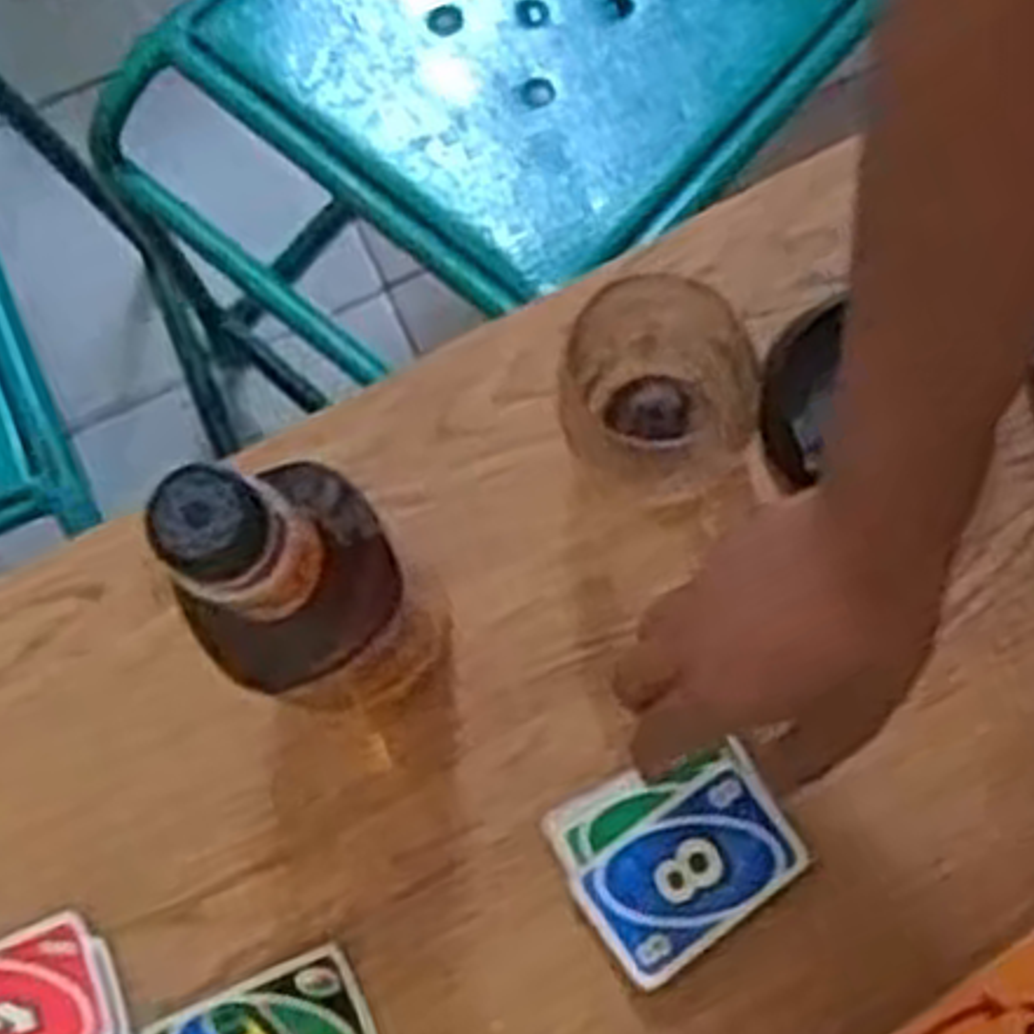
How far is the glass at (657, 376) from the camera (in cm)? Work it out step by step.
Endpoints: (657, 271), (657, 479)
Real span ≈ 8.7 cm
Span in pixels = 479 − 271 = 208 px
Focal length ≈ 1710 px
Depth = focal length × real span / span in pixels = 1710 × 8.7 / 208 = 71.5 cm
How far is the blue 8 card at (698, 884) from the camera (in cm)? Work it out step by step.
Endpoints: (586, 922), (769, 791)
Real span ≈ 9.2 cm
Span in pixels = √((769 − 586)² + (922 − 791)²) = 225 px
Depth = focal length × real span / span in pixels = 1710 × 9.2 / 225 = 69.9 cm
